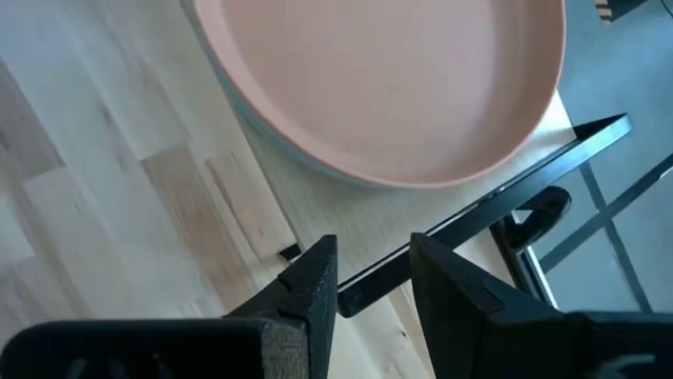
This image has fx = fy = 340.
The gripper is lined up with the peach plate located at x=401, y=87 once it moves 0.7 inches right and 1.7 inches up.
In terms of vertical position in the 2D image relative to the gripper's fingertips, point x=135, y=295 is further down.
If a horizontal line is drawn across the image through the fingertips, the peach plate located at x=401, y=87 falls above it.
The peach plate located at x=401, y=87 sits 6.9 inches from the camera.
